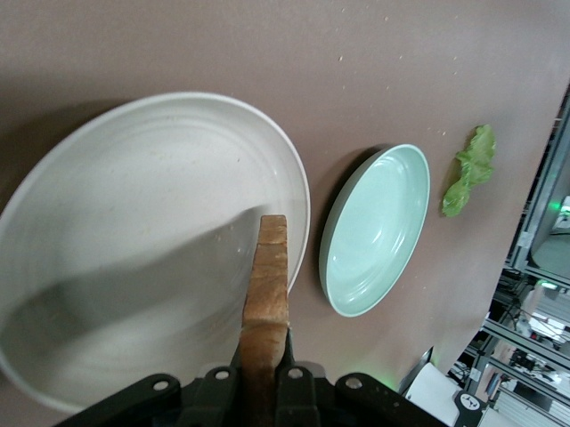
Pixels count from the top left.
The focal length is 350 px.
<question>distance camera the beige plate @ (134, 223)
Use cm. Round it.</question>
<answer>It's roughly 20 centimetres from the lens.</answer>
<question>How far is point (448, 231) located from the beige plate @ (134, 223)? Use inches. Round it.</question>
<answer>Just about 24 inches.</answer>
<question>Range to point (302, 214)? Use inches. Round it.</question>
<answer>Its depth is about 11 inches.</answer>
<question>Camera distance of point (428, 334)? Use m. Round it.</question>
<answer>It's about 0.80 metres away.</answer>
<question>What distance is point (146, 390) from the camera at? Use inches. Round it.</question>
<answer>Looks like 4 inches.</answer>
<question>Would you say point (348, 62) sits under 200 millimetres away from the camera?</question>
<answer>No.</answer>
